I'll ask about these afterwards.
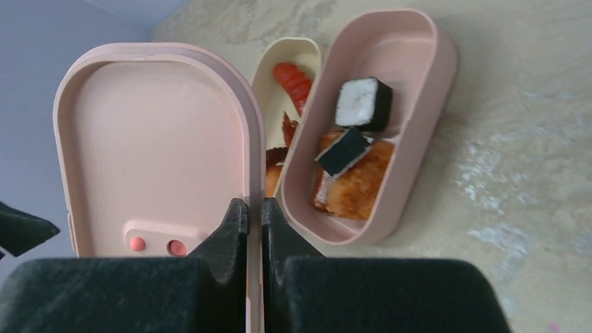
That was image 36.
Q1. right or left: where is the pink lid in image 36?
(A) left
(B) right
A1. A

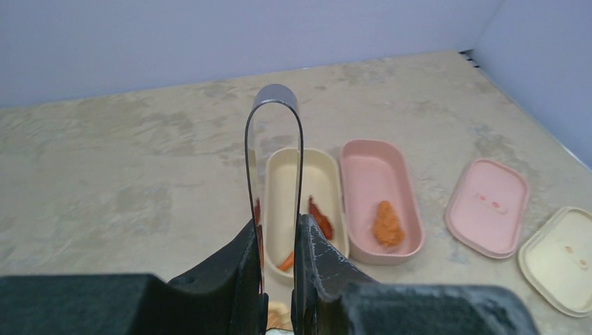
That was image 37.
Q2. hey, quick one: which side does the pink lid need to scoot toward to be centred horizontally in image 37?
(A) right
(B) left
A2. B

